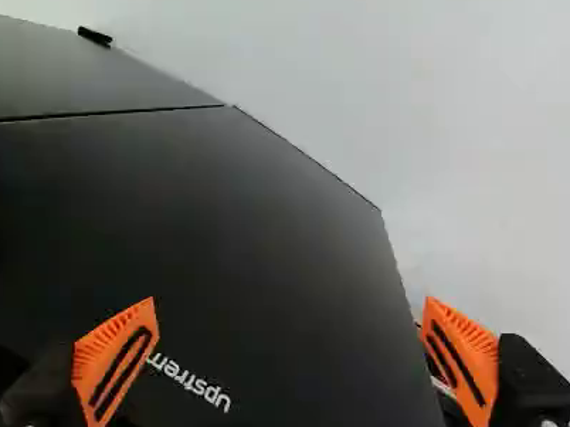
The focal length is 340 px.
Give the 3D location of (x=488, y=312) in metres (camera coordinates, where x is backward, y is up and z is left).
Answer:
(-0.913, -0.277, -0.565)

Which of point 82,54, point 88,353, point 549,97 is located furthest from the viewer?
point 549,97

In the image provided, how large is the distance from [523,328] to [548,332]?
0.207ft

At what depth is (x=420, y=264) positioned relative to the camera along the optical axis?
0.906 meters

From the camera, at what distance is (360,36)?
78.6 cm

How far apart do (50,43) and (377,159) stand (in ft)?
2.330

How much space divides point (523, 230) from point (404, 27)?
1.875 feet

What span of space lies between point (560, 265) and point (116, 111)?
1049mm

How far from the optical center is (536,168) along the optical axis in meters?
0.803

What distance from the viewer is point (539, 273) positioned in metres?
0.864

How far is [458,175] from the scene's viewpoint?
836 millimetres

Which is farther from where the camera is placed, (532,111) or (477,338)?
(532,111)

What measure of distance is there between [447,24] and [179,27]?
62.0 centimetres

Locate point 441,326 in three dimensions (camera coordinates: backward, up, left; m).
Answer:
(-0.152, -0.053, -0.072)

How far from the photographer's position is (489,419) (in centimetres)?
11.4

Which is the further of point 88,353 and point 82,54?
point 82,54

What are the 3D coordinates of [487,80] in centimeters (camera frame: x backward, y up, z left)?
(-76.9, 29.7, -45.4)

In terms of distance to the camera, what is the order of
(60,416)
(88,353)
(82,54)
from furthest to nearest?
(82,54) > (88,353) > (60,416)

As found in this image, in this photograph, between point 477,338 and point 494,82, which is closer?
point 477,338

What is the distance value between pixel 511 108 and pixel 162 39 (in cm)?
84.8

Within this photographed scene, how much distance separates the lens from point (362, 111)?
2.731 ft

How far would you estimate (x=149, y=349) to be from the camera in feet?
0.581

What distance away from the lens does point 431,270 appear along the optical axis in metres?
0.905
